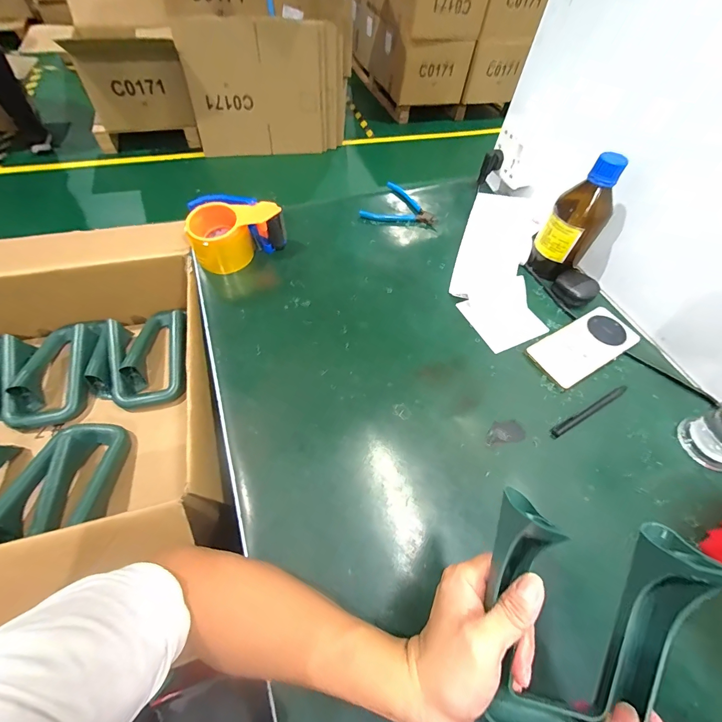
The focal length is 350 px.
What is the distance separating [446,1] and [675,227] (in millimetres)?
2303

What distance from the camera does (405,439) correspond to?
16.60 inches

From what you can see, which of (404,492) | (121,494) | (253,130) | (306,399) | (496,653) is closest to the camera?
(496,653)

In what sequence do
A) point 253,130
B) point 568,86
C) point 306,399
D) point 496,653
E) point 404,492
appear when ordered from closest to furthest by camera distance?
point 496,653, point 404,492, point 306,399, point 568,86, point 253,130

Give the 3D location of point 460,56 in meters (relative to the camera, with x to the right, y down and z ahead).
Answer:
(0.630, -1.923, 2.180)

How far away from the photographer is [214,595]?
0.872 feet

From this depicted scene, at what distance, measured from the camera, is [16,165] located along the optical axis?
1903 mm

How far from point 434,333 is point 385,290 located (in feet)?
0.355

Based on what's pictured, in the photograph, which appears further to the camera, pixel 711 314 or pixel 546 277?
pixel 546 277

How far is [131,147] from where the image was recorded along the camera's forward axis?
199.8 cm

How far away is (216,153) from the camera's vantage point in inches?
81.58

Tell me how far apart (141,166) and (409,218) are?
1933 millimetres

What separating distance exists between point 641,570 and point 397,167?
2.240 metres

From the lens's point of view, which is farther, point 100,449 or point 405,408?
point 100,449

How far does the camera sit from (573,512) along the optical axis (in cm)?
38.3

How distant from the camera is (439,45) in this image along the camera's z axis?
2.109 metres

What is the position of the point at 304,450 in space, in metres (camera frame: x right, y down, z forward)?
(-0.066, 0.104, 0.402)

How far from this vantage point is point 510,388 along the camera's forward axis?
1.525 ft

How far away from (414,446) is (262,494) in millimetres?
181

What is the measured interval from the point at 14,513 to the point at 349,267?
22.19 inches

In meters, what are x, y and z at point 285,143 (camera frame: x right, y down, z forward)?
(-0.460, -1.324, 2.099)

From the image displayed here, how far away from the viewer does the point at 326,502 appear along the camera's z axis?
0.373m
